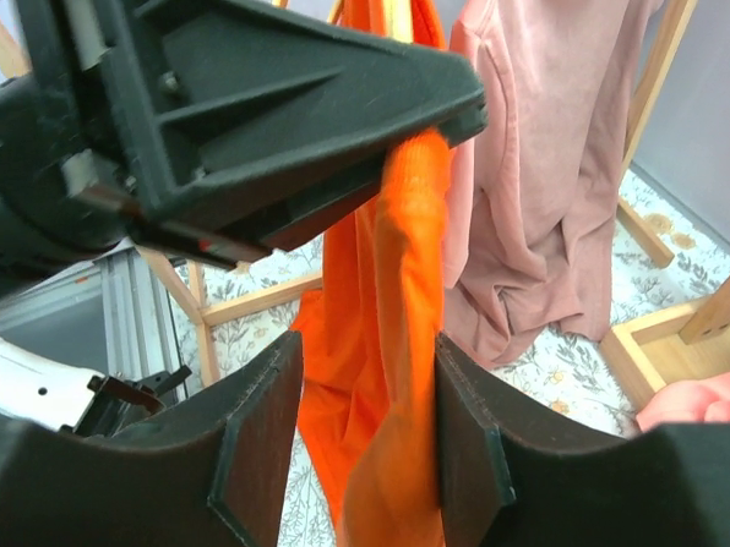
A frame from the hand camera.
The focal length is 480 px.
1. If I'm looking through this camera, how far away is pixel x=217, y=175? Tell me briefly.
Close to 115 millimeters.
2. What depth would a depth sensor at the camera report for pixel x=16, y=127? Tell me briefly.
135 millimeters.
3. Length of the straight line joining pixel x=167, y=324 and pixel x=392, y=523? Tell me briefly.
roughly 593 millimeters
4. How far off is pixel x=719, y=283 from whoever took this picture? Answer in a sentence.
Its depth is about 596 millimeters.
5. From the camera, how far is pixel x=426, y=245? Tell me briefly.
123 millimeters, roughly.
